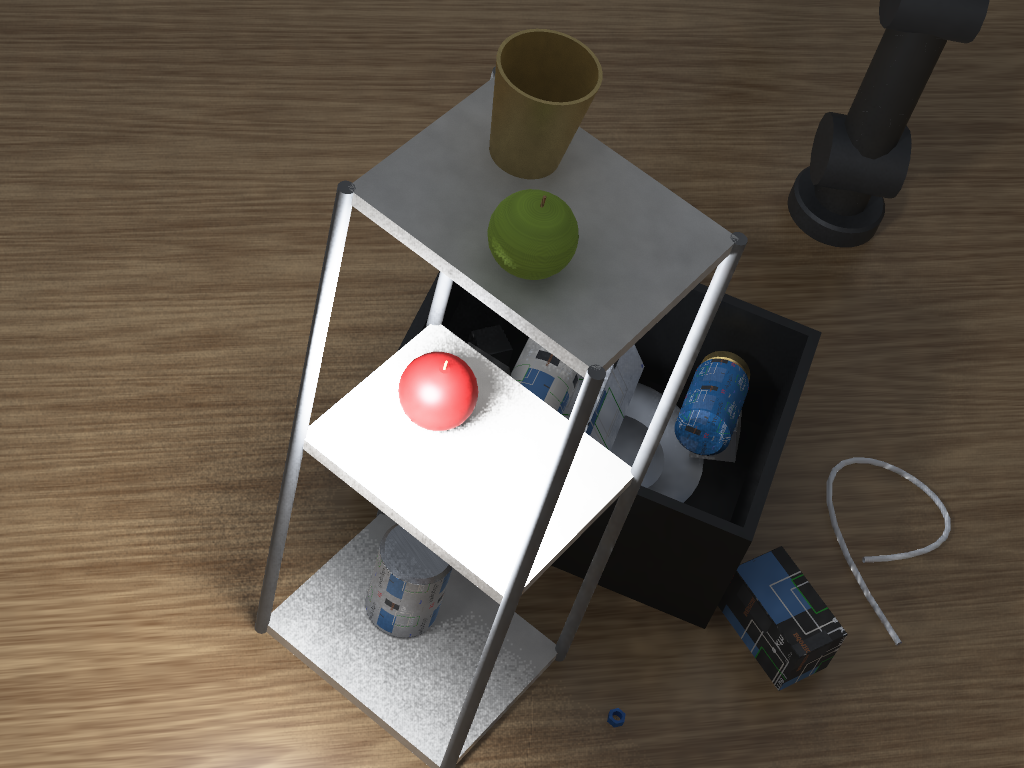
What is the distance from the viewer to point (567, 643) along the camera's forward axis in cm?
198.6

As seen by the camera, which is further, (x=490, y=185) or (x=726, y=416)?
(x=726, y=416)

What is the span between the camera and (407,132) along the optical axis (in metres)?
2.432

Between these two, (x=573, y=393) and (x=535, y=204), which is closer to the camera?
(x=535, y=204)

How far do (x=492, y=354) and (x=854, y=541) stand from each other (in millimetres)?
451

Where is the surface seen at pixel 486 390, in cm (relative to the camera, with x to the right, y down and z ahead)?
(-2.3, 0.6, 178.6)

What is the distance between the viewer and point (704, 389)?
2.092 metres

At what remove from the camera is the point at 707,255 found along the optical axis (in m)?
1.502

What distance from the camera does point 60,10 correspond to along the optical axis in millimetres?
2441

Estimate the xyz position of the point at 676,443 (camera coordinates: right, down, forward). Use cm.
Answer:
(18.3, 6.6, 220.1)

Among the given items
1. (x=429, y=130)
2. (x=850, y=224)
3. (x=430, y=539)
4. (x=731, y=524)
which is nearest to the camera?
(x=429, y=130)

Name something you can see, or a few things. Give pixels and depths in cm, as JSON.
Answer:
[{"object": "can", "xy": [405, 585], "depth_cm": 189.9}, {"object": "jar", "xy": [713, 404], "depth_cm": 207.1}]

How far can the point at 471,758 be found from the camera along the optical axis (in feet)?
6.325

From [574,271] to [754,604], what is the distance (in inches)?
26.66

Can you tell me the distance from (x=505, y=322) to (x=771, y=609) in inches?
18.85

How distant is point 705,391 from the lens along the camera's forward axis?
2089mm

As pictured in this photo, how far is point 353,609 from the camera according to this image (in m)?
1.988

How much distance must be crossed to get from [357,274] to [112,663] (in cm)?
57.7
